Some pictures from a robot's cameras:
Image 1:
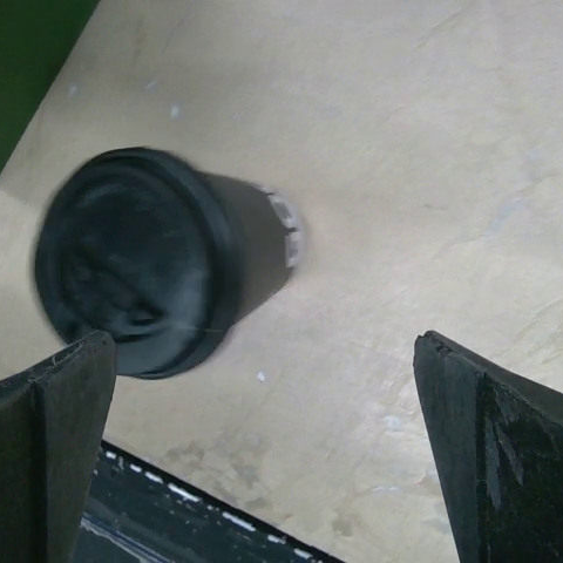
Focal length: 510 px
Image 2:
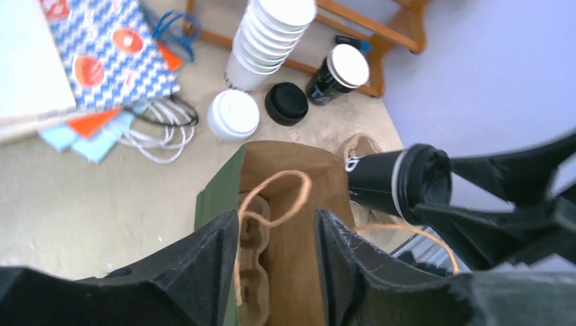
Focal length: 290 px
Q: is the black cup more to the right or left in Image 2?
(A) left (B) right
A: B
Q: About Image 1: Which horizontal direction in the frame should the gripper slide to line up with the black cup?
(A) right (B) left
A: B
